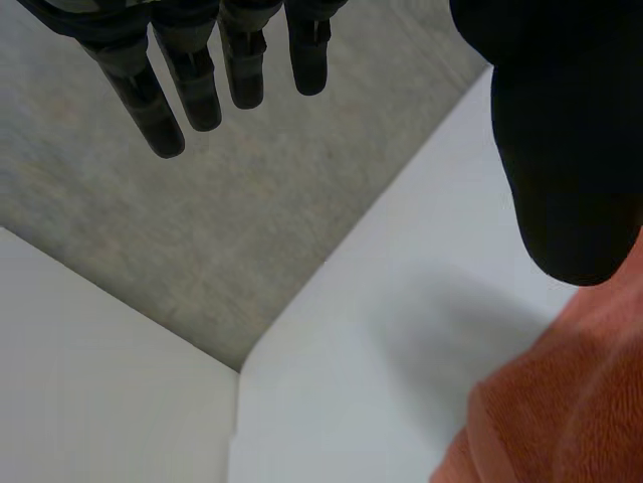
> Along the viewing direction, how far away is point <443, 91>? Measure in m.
The depth is 0.58 m.
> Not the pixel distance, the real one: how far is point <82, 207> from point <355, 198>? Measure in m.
They're about 0.39 m apart.
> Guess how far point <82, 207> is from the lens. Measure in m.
About 0.54 m.
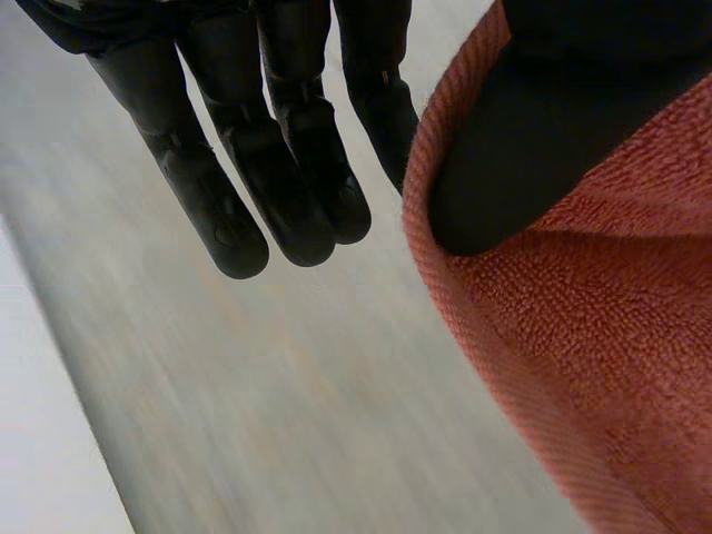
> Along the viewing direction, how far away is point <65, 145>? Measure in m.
The depth is 0.70 m.
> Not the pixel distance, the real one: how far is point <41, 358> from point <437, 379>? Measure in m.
They're about 0.52 m apart.
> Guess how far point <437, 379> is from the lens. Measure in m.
About 0.52 m.
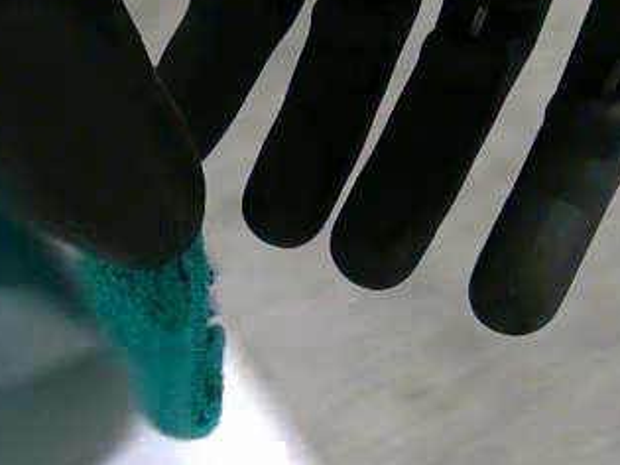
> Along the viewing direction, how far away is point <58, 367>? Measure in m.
The depth is 0.40 m.
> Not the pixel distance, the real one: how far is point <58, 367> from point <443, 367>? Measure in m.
They're about 0.31 m apart.
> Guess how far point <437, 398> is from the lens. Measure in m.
About 0.60 m.
